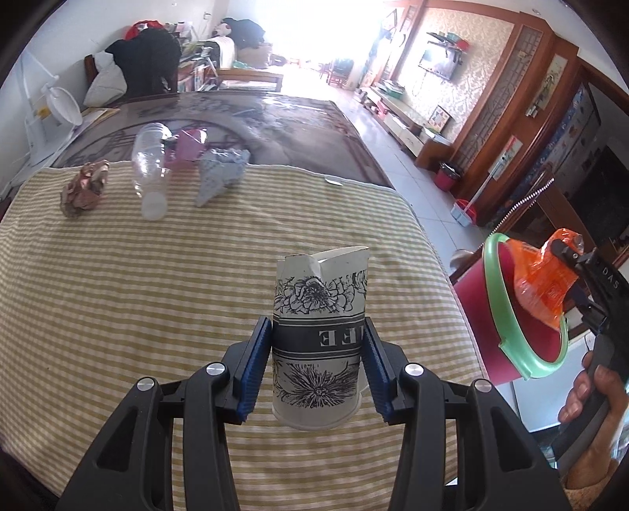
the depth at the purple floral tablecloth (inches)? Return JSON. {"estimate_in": null}
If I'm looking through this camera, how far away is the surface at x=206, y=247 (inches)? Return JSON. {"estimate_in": 9.0}
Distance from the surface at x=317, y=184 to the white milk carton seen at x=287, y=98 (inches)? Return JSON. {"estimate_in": null}
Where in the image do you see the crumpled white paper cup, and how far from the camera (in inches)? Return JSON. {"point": [320, 299], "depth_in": 4.0}
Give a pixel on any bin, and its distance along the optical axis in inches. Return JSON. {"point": [472, 307], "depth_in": 10.6}
